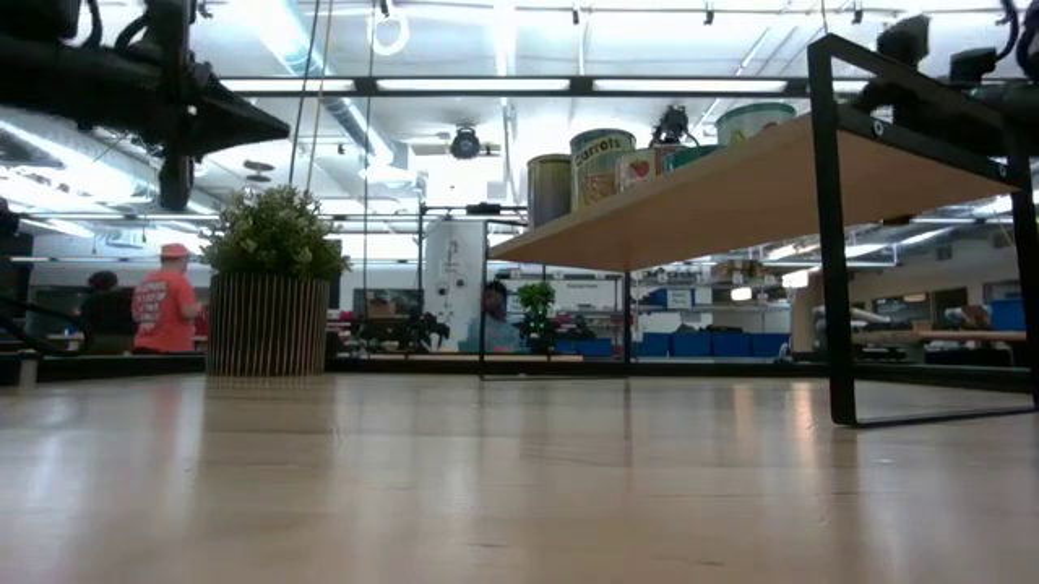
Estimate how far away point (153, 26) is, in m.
0.378
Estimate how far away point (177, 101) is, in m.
0.435
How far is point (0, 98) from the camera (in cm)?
38.5
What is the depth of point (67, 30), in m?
0.418
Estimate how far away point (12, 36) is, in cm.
37.6
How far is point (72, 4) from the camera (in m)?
0.404
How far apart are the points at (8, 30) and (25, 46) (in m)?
0.017
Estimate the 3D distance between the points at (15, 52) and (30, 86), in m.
0.023
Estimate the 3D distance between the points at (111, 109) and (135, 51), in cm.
5.8
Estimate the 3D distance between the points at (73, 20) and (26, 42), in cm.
4.5
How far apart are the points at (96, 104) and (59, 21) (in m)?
0.076
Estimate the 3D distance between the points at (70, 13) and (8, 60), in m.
0.061
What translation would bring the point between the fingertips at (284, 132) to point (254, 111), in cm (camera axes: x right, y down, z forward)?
-1.9, -1.3, -1.8
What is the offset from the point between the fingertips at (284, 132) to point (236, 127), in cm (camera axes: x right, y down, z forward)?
-3.4, 0.2, -1.9
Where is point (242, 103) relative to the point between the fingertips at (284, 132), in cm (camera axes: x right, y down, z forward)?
-2.8, -1.9, -2.0
